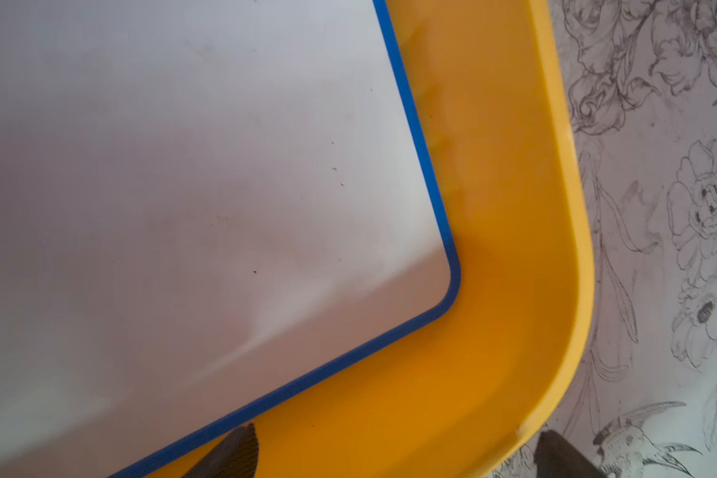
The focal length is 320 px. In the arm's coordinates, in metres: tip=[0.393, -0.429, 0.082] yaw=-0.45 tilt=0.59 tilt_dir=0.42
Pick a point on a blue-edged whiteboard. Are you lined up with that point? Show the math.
Blue-edged whiteboard: pixel (208, 234)
Spot straight below the gripper: (349, 378)
Offset right in the picture ≈ -0.056 m
Offset up in the picture ≈ 0.062 m
Picture right, in the arm's axes = (cos(yaw), sin(yaw)) = (cos(-0.45), sin(-0.45)) = (0.900, -0.435)
Picture up, in the arm's axes = (-sin(yaw), cos(yaw)) = (0.435, 0.900)
Move = offset right * picture right + offset up * picture up = -0.056 * (0.900, -0.435) + 0.062 * (0.435, 0.900) = (-0.023, 0.080) m
Target = tip + move = (0.393, -0.429) + (-0.023, 0.080) = (0.370, -0.349) m
Length of the move = sqrt((-0.023)^2 + 0.080^2) = 0.083 m
Lined up (within 0.02 m)? 0.083 >= 0.02, so no
